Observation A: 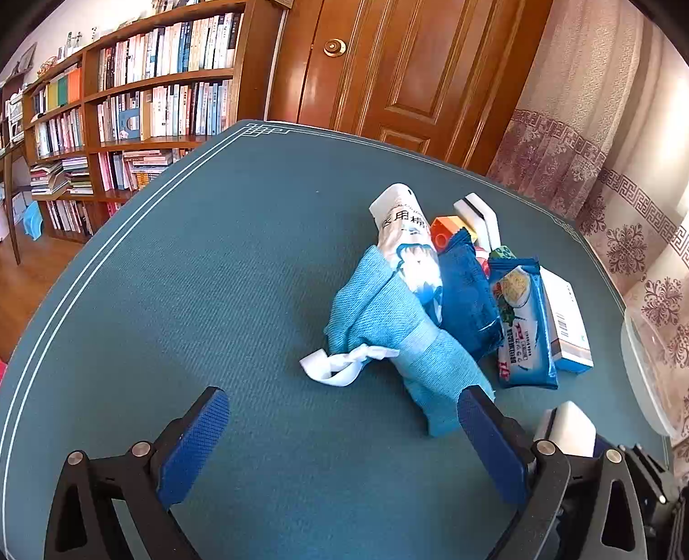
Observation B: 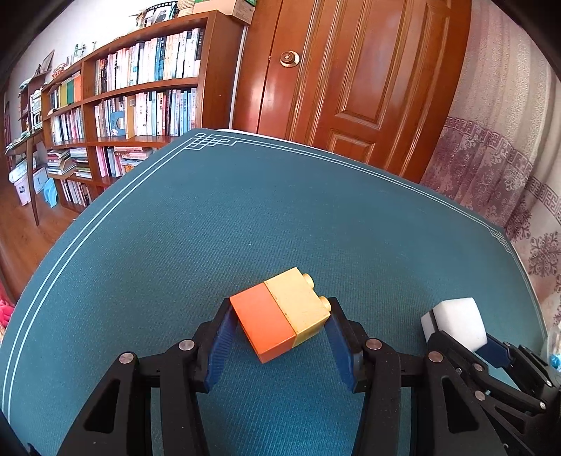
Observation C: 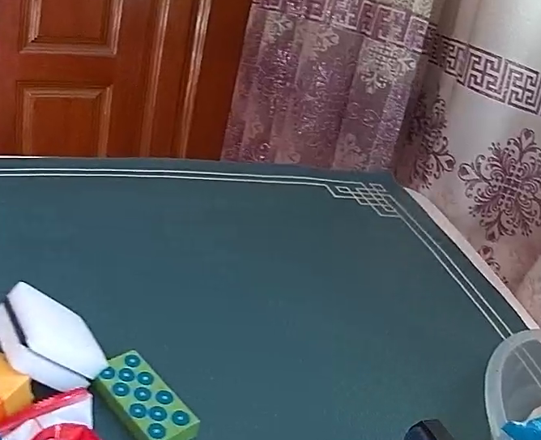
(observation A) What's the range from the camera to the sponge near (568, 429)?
11.0 centimeters
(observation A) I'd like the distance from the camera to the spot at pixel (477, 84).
71.1 centimeters
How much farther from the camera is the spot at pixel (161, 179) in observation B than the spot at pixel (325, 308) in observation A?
3.9 centimeters
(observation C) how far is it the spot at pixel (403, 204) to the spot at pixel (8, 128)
74.9 centimeters
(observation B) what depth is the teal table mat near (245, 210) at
20.7 centimeters
